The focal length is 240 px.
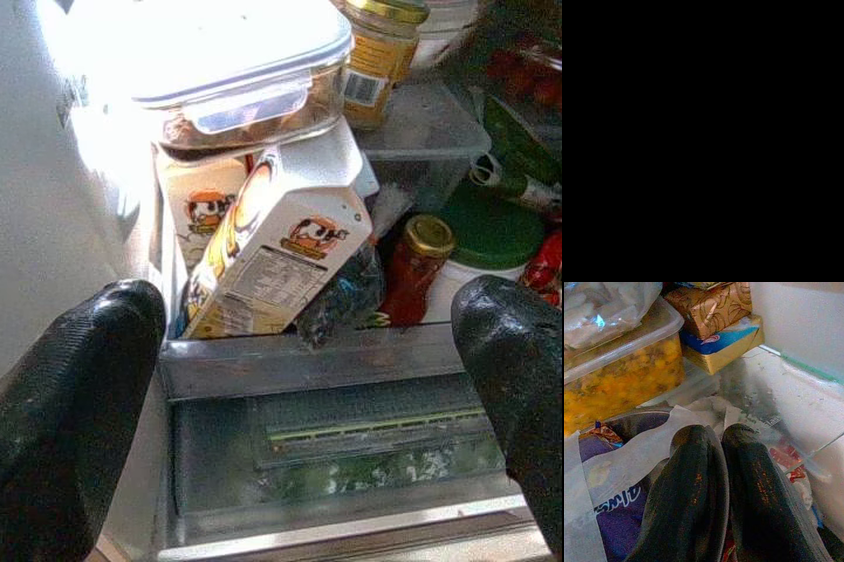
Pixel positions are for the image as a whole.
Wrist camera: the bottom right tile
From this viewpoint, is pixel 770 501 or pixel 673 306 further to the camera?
pixel 673 306

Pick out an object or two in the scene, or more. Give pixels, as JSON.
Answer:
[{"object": "glass shelf", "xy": [812, 393]}]

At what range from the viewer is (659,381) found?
0.703ft

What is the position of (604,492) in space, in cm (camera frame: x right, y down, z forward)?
(-5.5, 3.9, 12.8)

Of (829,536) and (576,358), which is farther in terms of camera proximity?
(829,536)

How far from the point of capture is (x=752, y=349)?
0.776ft

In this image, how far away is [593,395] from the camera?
19.9 cm

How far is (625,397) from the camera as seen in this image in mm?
213

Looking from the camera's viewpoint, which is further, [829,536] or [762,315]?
[829,536]

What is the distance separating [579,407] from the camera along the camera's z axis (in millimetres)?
203

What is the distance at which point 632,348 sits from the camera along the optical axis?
17.9 cm

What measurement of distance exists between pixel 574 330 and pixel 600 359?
0.027 meters

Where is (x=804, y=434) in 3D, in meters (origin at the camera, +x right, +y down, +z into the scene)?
(0.105, 0.013, 0.250)

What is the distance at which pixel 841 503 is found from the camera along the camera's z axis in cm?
26.1

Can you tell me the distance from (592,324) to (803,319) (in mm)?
155

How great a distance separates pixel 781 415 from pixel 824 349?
0.341ft

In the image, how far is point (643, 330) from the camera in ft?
0.590

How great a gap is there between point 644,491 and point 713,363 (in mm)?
132
